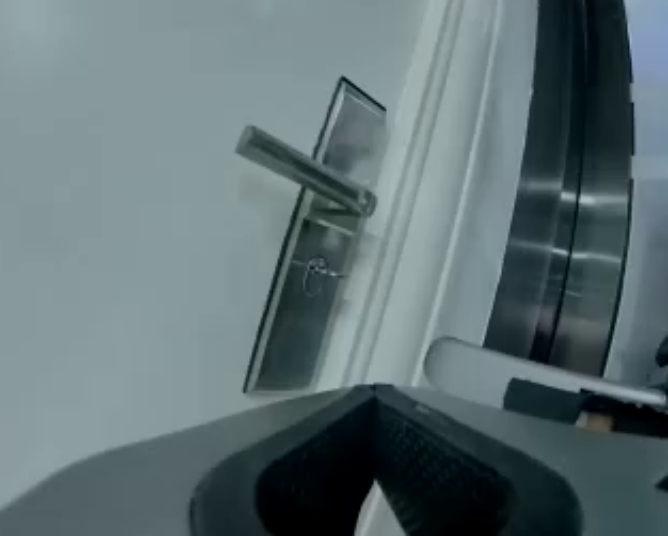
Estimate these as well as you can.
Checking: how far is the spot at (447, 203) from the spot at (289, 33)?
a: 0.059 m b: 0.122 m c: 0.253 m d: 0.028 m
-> c: 0.253 m
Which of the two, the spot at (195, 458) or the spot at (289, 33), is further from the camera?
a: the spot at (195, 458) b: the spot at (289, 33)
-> b: the spot at (289, 33)
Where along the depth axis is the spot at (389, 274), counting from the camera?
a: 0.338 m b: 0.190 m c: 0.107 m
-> a: 0.338 m
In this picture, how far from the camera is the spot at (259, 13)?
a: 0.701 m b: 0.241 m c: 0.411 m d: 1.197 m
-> b: 0.241 m
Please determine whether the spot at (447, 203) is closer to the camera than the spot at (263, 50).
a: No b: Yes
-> a: No
